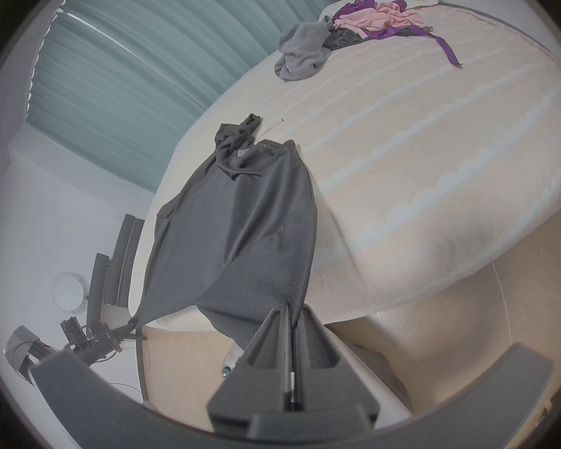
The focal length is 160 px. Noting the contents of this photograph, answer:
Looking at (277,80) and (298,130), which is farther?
(277,80)

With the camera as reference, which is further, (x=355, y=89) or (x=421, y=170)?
(x=355, y=89)

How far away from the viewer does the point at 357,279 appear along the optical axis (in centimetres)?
13.4

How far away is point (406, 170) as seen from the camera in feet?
0.427

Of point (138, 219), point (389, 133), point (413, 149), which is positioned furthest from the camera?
point (138, 219)

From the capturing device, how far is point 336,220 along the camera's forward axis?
6.31 inches

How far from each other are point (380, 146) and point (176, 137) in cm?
209.7

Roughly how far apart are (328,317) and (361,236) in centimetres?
9.2

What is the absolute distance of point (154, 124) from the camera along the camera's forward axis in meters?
1.321

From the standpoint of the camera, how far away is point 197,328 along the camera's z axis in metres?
0.276

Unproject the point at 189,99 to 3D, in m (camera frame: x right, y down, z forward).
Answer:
(-0.895, -1.196, 1.217)

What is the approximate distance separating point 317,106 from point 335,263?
0.877 ft

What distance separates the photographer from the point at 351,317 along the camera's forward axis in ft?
0.482

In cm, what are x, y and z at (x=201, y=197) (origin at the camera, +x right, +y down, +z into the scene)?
(-19.2, -6.4, 37.0)

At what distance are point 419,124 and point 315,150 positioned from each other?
137mm

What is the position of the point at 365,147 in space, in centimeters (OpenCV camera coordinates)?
(10.0, -9.1, 16.7)

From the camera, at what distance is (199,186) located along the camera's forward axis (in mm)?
405

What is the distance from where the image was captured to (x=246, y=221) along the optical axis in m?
0.210

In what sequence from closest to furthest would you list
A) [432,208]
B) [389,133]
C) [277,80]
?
[432,208] < [389,133] < [277,80]

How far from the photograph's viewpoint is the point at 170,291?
11.68 inches

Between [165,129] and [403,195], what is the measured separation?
214.2 cm

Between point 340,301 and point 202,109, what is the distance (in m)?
1.905

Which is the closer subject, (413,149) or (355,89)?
(413,149)
